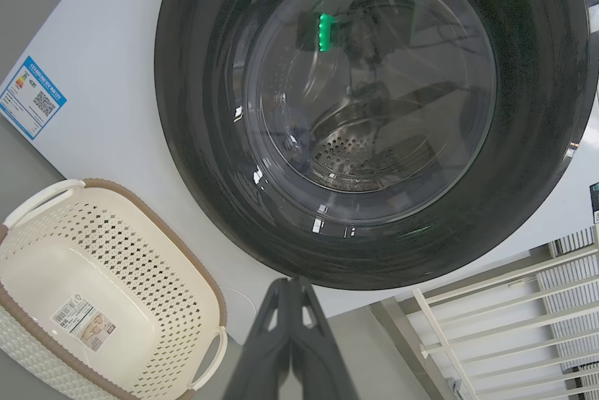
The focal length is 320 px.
Query: Do you know how wide the cream basket is, in centimetres? Leave out the unit.
Result: 27.9
